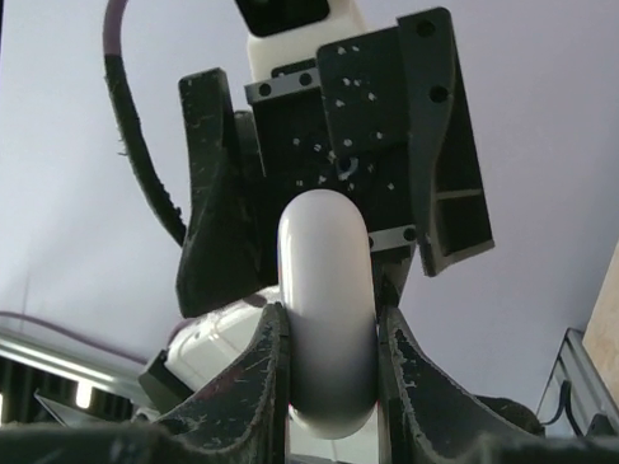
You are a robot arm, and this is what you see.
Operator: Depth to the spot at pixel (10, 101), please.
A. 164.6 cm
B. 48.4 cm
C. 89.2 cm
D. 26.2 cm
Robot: C. 89.2 cm
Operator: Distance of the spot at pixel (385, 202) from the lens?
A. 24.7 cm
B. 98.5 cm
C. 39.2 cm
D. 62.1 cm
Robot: A. 24.7 cm
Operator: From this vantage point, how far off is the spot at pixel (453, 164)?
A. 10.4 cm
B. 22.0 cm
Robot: B. 22.0 cm
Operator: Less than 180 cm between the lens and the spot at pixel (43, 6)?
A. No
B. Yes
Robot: B. Yes
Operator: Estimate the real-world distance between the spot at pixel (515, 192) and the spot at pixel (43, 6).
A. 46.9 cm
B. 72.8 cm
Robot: B. 72.8 cm
